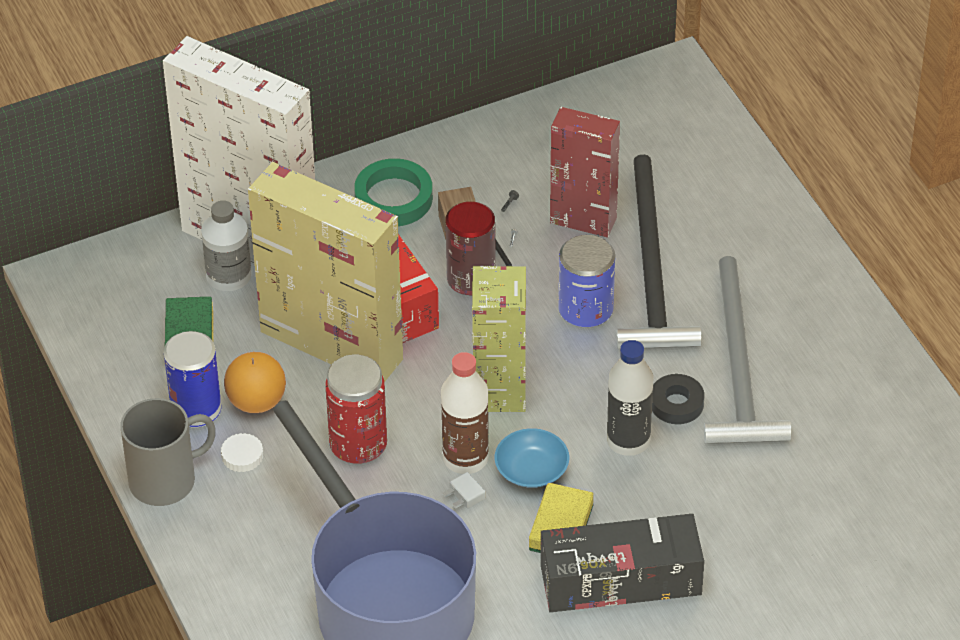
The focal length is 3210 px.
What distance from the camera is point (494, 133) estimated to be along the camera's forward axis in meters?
4.526

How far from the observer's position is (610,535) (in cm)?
396.1

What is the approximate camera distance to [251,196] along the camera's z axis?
4.082 meters

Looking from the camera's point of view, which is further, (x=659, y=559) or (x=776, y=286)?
(x=776, y=286)

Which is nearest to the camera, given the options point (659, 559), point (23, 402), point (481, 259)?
point (659, 559)

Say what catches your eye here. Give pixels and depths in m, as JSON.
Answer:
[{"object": "box", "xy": [621, 562], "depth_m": 3.933}]

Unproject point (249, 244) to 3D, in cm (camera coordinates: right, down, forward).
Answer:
(-31.1, -10.2, 433.7)

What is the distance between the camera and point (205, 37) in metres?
5.970

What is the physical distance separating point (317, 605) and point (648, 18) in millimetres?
1194

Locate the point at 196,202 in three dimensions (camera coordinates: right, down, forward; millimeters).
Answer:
(-383, -159, 4340)

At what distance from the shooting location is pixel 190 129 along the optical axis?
423.3 centimetres

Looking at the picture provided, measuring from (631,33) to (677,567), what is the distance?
105.5 cm

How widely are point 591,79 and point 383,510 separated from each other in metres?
0.896

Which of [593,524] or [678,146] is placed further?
[678,146]

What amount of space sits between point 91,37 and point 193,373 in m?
2.008

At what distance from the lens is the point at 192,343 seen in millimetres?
4108

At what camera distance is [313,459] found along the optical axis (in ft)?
13.037

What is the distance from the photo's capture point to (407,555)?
402.7 centimetres
